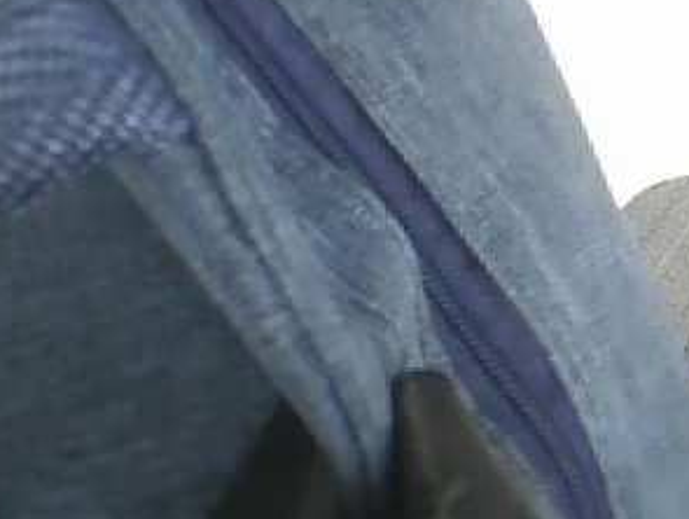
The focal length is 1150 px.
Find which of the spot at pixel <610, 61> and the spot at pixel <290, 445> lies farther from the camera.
the spot at pixel <610, 61>
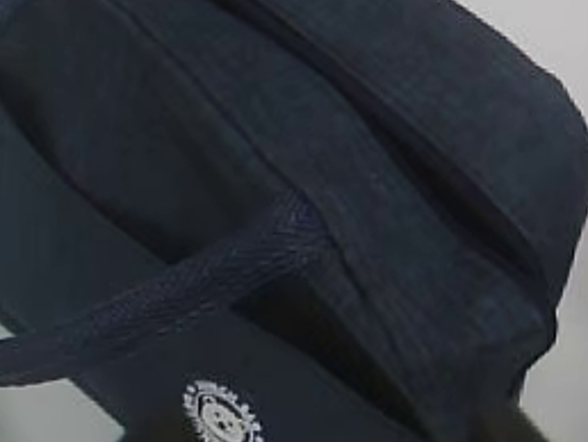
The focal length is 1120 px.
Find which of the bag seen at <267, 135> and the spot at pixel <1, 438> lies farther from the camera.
the spot at pixel <1, 438>
